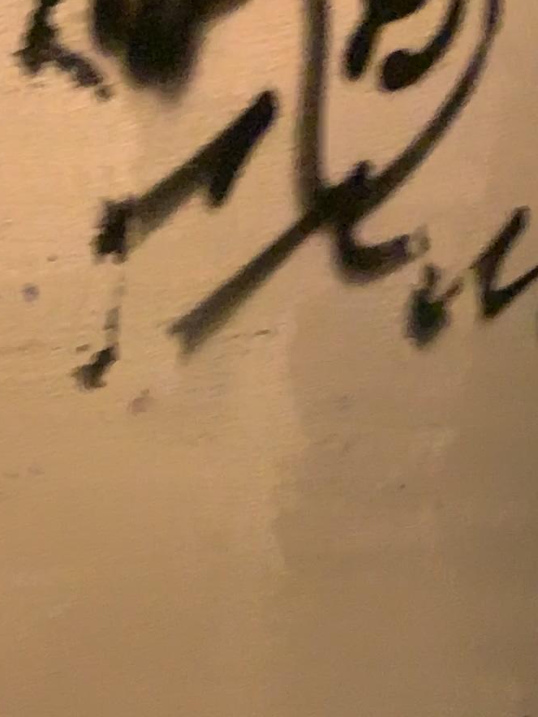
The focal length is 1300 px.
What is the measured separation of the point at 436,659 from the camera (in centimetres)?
163

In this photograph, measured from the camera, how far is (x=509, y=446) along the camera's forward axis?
164 centimetres

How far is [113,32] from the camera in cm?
109

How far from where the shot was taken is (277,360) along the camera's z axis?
1305mm

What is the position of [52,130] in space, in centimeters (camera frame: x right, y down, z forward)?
(-18, -19, 108)

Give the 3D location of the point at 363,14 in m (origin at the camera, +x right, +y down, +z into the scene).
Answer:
(0.09, -0.33, 1.30)

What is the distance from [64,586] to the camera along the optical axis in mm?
1168

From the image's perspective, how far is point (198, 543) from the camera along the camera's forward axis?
1277 millimetres

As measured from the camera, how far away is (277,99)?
1.24 meters

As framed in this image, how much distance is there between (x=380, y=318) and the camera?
1.41 meters

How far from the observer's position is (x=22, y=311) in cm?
107

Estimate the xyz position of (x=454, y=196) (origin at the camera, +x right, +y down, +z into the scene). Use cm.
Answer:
(20, -18, 146)
